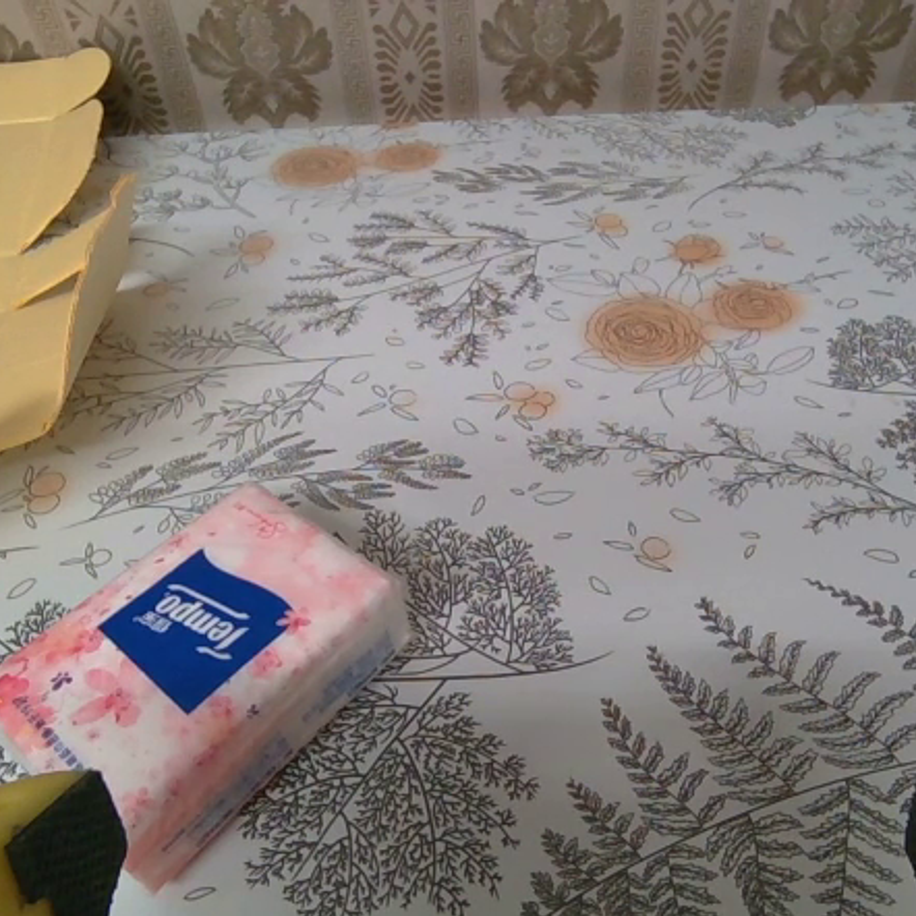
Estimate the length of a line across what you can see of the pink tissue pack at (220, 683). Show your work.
Real size ≈ 5.4 cm
Endpoints: (116, 579), (290, 754)
Size in the image = √((290 - 116)² + (754 - 579)²) = 247 px
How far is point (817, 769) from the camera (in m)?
0.17
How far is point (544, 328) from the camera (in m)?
0.28
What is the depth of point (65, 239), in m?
0.32
